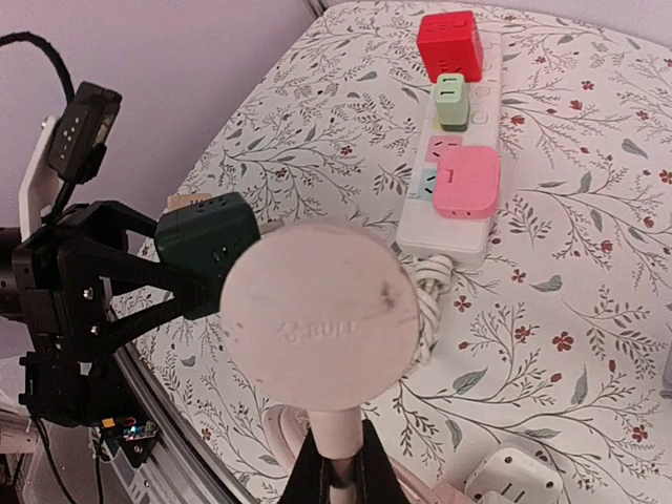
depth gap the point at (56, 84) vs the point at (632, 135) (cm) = 10
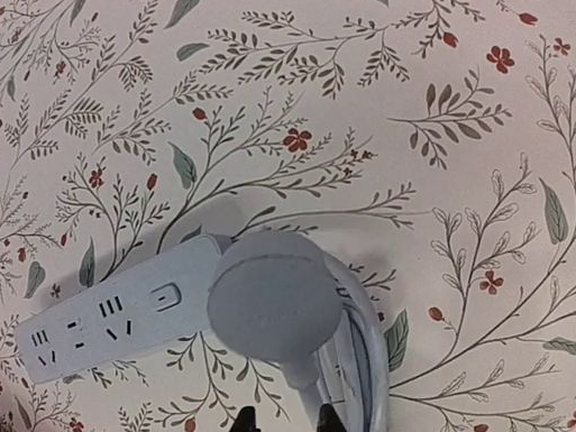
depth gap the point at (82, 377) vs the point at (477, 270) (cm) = 5
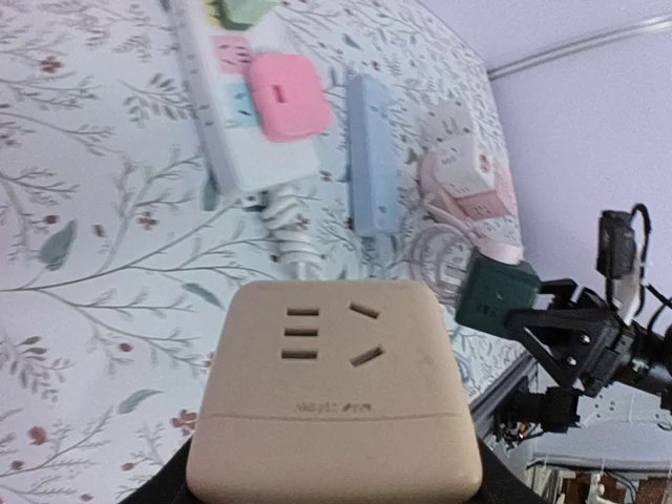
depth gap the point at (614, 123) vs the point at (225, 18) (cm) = 39
